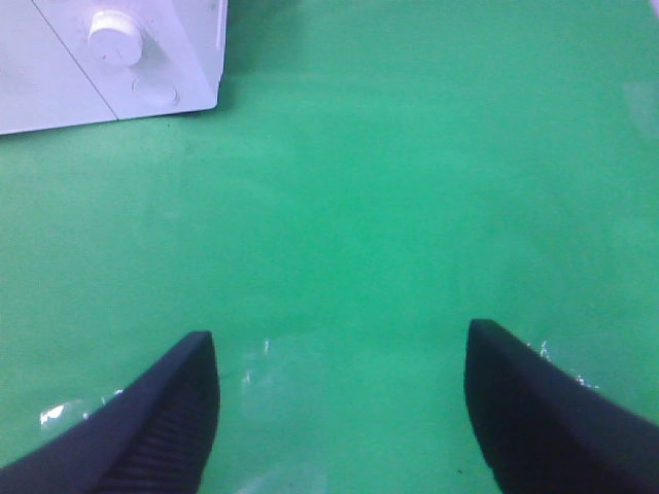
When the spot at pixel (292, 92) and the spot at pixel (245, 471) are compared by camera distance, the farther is the spot at pixel (292, 92).
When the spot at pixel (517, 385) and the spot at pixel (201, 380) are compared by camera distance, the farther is the spot at pixel (201, 380).
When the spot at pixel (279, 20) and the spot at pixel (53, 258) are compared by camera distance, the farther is the spot at pixel (279, 20).
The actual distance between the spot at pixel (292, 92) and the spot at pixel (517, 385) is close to 42 cm.
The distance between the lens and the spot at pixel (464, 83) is 47 cm.
